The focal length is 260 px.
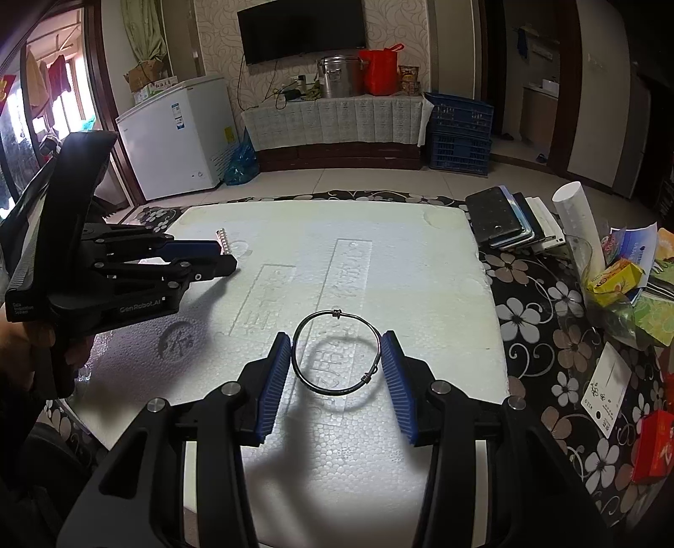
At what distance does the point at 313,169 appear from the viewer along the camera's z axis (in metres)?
1.662

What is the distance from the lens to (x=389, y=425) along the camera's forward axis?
0.369 feet

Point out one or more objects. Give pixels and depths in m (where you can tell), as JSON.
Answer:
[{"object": "white card", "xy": [606, 388]}, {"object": "dark metal bangle", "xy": [320, 390]}, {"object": "flowered tablecloth", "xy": [547, 320], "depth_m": 0.233}, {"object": "red box", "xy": [651, 447]}, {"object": "hairpin", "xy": [222, 240], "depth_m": 0.229}, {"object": "foam board", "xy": [379, 236], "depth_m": 0.217}]

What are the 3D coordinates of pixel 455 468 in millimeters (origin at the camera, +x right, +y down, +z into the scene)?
(28, 43, 42)

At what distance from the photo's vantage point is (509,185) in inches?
54.72

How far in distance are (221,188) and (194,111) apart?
61.3 centimetres

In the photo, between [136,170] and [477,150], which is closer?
[477,150]

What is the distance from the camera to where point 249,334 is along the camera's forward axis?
6.24 inches

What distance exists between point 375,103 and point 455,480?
5.320ft

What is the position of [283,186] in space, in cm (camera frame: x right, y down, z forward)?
(-30.5, -55.9, 152.5)

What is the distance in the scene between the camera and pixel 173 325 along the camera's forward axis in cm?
16.9

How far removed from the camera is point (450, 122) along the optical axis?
4.211 feet

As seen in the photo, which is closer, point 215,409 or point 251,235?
point 215,409

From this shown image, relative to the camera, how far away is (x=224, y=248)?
0.223 metres

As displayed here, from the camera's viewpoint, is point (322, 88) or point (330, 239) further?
point (322, 88)

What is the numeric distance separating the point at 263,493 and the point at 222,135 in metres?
2.064

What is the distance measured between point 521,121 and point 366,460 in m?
3.569

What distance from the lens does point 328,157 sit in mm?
1588
